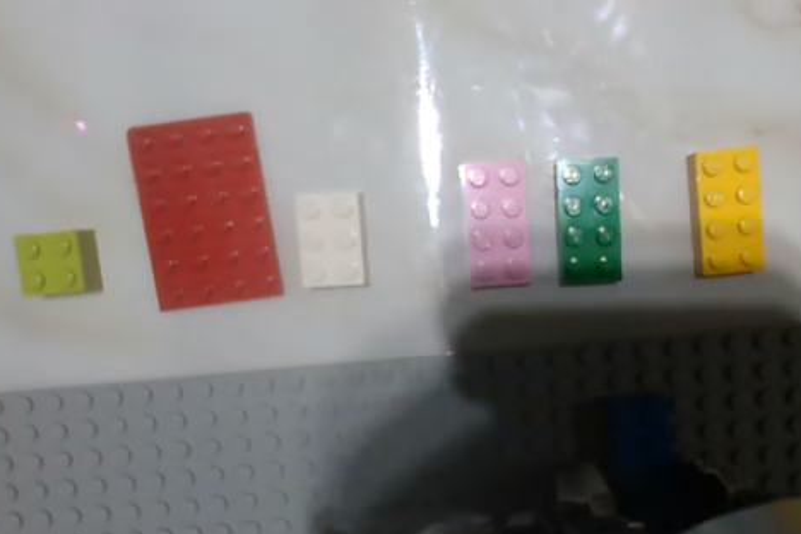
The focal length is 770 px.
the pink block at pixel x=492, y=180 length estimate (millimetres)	31
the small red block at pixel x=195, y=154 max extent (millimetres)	47
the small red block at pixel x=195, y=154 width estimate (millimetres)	31
